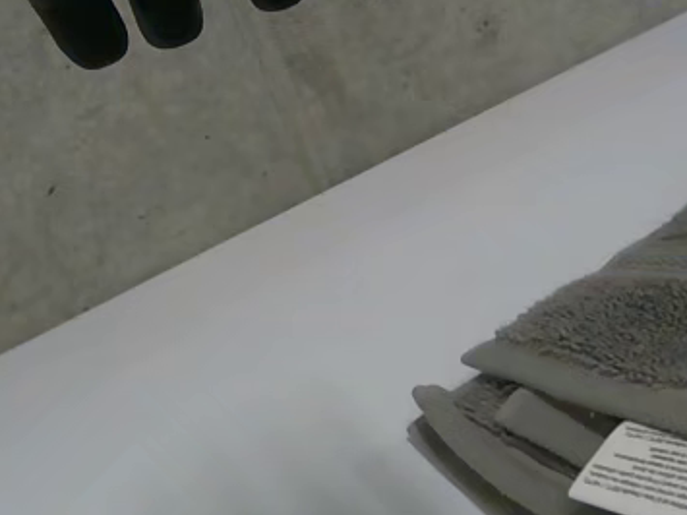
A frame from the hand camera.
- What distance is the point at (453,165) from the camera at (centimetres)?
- 61.8 cm
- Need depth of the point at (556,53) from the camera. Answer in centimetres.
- 76.1 cm
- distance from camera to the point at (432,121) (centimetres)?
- 72.2 cm
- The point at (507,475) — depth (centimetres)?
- 24.7 cm
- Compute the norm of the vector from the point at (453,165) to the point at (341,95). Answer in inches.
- 5.2 in
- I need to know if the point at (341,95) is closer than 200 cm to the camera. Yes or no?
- yes
